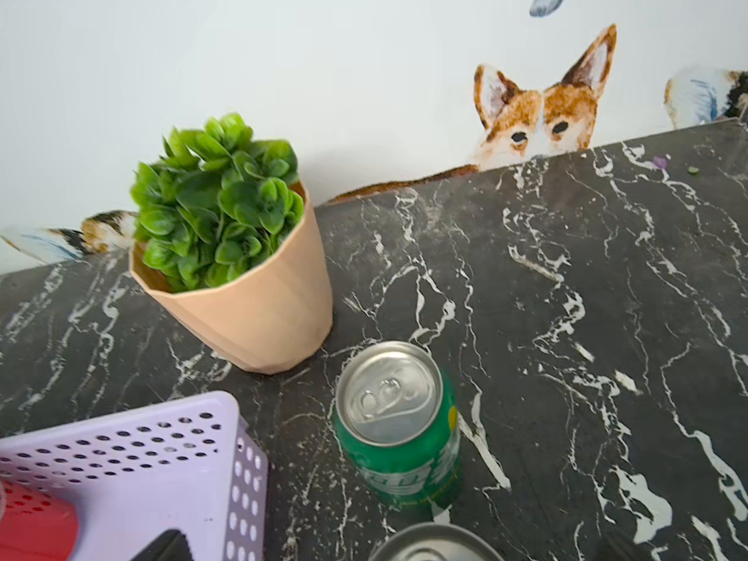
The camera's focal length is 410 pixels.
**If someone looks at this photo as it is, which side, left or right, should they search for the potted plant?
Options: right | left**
left

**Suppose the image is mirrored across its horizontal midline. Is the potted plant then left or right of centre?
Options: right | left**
left

